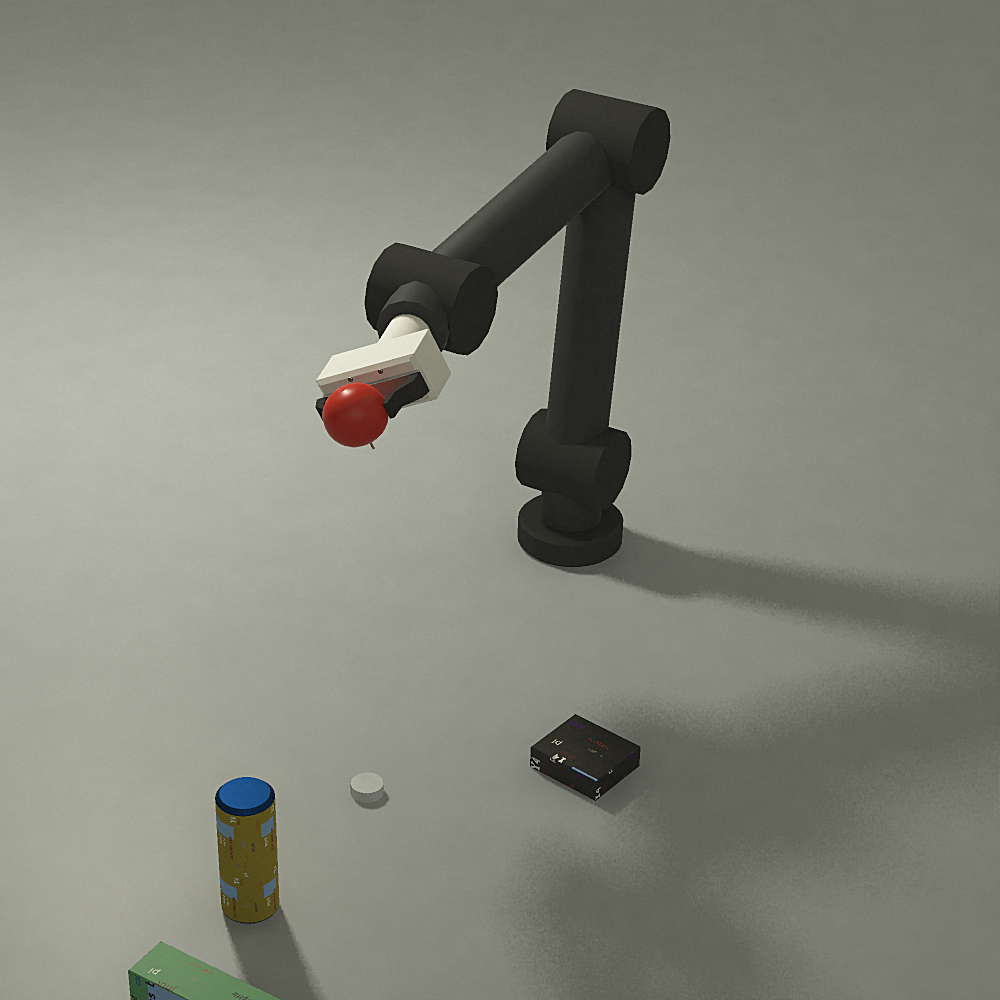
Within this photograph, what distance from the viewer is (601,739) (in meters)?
2.11

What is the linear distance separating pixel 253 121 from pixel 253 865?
2047 millimetres

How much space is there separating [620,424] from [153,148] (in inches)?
47.01

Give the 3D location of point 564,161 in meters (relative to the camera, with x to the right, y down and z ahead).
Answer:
(0.068, -0.357, 2.204)

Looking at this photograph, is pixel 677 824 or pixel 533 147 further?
pixel 533 147

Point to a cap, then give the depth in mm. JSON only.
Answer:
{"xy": [367, 787], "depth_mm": 2057}

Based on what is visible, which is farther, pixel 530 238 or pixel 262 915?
pixel 530 238

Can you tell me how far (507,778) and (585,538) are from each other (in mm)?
414

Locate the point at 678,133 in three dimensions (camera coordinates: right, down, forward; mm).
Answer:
(312, -640, 3644)

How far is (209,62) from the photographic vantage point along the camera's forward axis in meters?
3.90

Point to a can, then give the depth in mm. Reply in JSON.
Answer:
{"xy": [247, 849], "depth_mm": 1854}

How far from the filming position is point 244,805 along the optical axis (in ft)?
6.03

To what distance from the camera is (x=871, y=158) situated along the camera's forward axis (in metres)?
3.56

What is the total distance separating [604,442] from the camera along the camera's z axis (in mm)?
2371

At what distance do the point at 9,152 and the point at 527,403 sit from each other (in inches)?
47.53

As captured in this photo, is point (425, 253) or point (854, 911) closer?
point (854, 911)

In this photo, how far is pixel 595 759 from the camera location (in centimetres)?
208.1

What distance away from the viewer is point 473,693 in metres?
2.22

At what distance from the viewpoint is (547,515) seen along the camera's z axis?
2.44m
